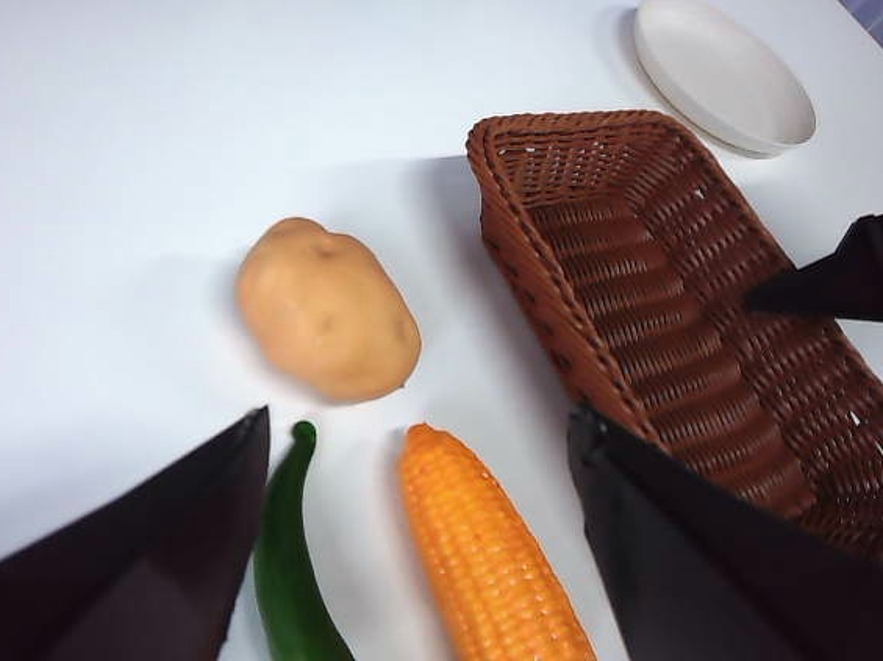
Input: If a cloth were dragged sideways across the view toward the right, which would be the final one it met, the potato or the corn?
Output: The corn
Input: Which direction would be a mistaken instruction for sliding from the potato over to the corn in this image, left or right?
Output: Left
